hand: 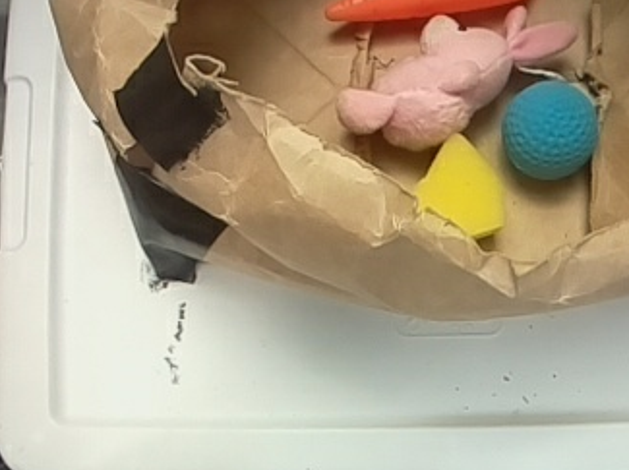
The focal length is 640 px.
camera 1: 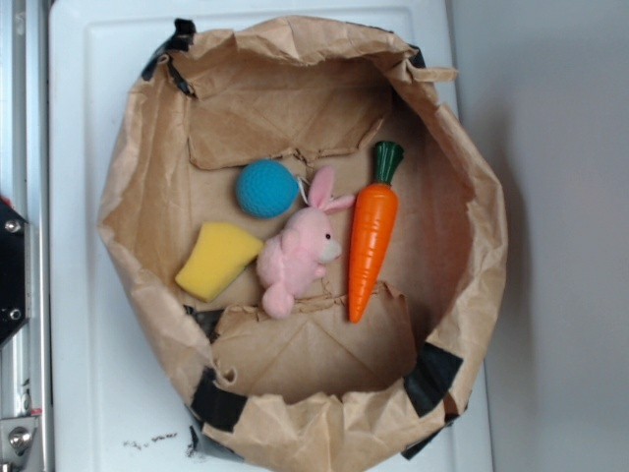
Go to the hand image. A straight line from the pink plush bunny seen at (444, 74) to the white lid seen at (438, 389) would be 5.2in long.
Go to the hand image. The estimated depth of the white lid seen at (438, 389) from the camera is 11.1in.
